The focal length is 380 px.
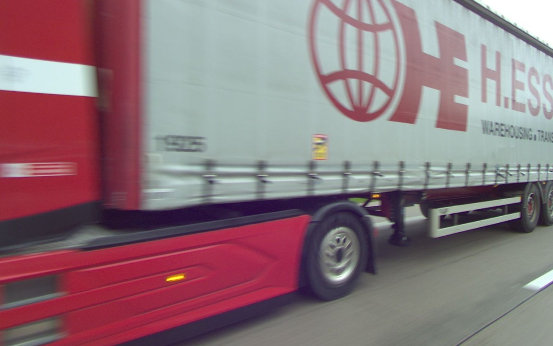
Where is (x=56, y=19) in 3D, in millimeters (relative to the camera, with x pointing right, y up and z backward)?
(-1348, 907, -2350)

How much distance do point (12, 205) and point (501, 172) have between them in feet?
22.3

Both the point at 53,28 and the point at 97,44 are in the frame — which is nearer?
the point at 53,28

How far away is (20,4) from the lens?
2252 millimetres

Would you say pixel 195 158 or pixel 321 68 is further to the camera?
pixel 321 68

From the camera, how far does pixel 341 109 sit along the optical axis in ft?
12.8

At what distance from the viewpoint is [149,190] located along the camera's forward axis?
2741 mm

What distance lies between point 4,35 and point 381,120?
11.4ft

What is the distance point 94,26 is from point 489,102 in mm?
5931

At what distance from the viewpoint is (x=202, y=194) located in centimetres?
299

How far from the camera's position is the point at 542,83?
760 cm

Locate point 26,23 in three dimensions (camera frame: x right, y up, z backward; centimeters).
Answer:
(-147, 85, -226)

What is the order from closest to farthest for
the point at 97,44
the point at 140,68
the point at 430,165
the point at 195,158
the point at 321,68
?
the point at 97,44 < the point at 140,68 < the point at 195,158 < the point at 321,68 < the point at 430,165

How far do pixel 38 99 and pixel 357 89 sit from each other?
288 centimetres

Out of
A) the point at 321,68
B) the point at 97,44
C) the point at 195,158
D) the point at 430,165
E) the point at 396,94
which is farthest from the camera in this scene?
the point at 430,165

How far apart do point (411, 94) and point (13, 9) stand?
4062 mm

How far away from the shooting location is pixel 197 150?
9.77ft

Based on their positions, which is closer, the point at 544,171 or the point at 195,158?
the point at 195,158

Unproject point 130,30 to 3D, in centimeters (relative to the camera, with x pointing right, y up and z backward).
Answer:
(-101, 95, -262)

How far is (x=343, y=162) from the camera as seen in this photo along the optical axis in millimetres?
3860

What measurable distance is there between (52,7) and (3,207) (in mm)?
1192

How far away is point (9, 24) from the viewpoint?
2212 mm

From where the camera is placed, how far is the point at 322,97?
3738 millimetres
